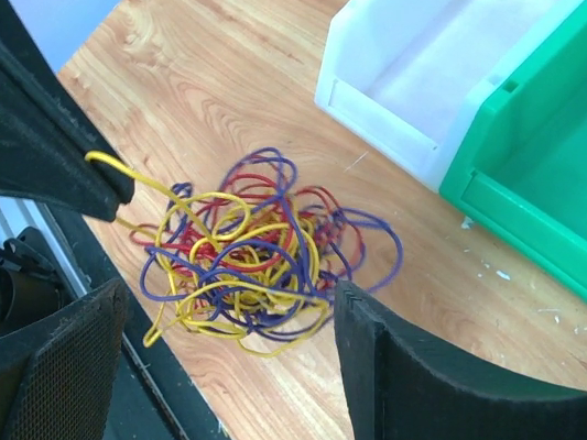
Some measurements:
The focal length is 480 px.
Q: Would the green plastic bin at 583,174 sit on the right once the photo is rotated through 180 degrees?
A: No
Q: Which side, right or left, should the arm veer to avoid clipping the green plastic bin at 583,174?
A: Left
